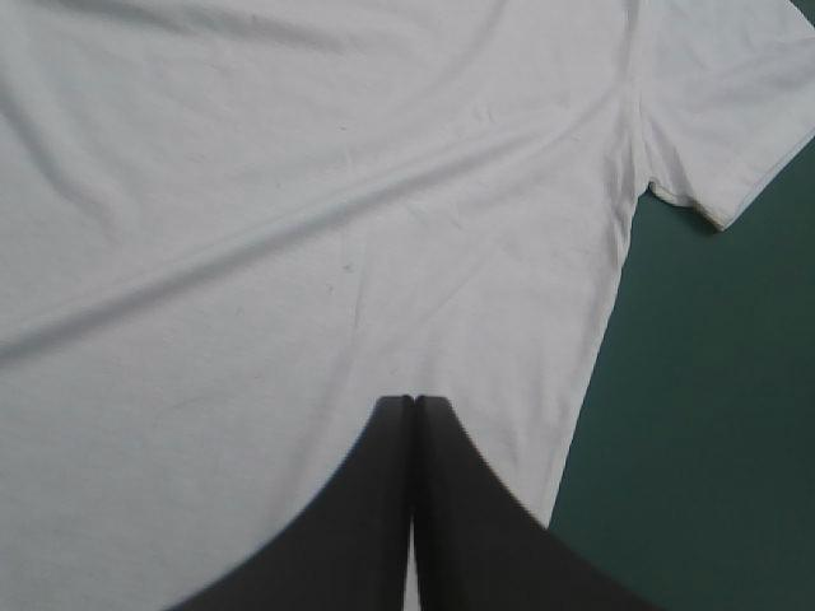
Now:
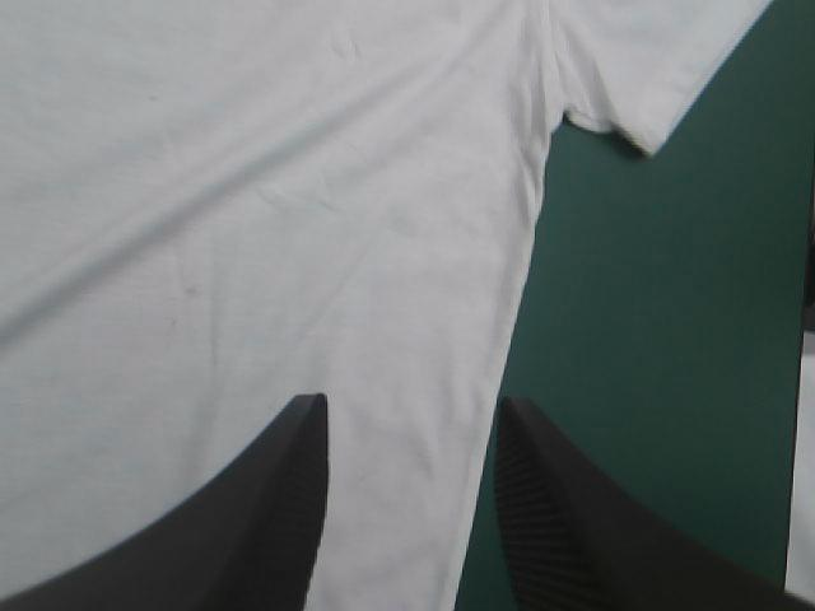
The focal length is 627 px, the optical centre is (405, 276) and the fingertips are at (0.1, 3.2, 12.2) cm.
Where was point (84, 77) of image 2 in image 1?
[299, 107]
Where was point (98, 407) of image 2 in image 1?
[265, 342]
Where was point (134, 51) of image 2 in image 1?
[335, 96]
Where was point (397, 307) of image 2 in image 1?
[502, 313]
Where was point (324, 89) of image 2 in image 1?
[464, 139]
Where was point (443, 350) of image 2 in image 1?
[536, 357]
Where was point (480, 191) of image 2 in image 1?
[577, 234]
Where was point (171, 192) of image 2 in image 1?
[345, 193]
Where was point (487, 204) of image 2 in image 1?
[582, 245]
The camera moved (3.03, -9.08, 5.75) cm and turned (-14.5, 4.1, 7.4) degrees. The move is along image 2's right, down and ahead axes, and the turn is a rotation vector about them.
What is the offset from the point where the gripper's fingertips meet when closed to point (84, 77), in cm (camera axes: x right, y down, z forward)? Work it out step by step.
In image 1: (299, 107)
Lens distortion: small
Without the rotation = (299, 107) rotated by (14.5, -4.1, -7.4) degrees = (203, -63)
Disparity in y = -63 − 77 = -140 px
Pixels from centre = -63 − 276 = -339 px
Depth = (focal length × move down − pixels from centre × move ahead) ÷ disparity = (627 × (-9.08) − (-339) × 5.75) ÷ (-140) = (-5693.16 − (-1949.25)) ÷ (-140) = -3743.91 ÷ (-140) = 26.7 cm
Right of the camera ≈ -13.5 cm
Down from the camera ≈ -8.4 cm
Offset = (right, down, depth) − fingertips = (-13.5, -8.4, 26.7) − (0.1, 3.2, 12.2) = (-13.6, -11.6, 14.5) cm
If I closed now, would that point be between the fingertips? no
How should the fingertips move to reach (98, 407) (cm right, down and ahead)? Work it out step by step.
In image 1: (265, 342)
Lens distortion: small
Without the rotation = (265, 342) rotated by (14.5, -4.1, -7.4) degrees = (216, 203)
Disparity in y = 203 − 407 = -204 px
Pixels from centre = 203 − 276 = -73 px
Depth = (focal length × move down − pixels from centre × move ahead) ÷ disparity = (627 × (-9.08) − (-73) × 5.75) ÷ (-204) = (-5693.16 − (-419.75)) ÷ (-204) = -5273.41 ÷ (-204) = 25.9 cm
Right of the camera = (x − centre x) × depth ÷ focal length = (98 − 405) × 25.9 ÷ 627 = -12.7 cm
Down from the camera = (y − centre y) × depth ÷ focal length = (407 − 276) × 25.9 ÷ 627 = 5.4 cm
Offset = (right, down, depth) − fingertips = (-12.7, 5.4, 25.9) − (0.1, 3.2, 12.2) = (-12.8, 2.2, 13.7) cm
If I closed now, would that point be between the fingertips? no
